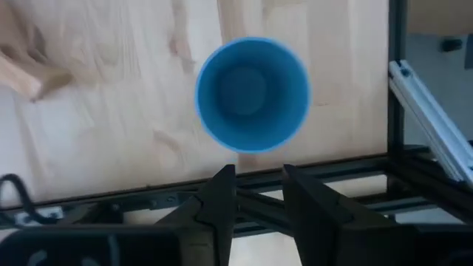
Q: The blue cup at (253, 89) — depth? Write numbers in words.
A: Two hundred sixty-two millimetres.
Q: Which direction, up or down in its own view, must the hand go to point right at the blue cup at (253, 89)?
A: Up.
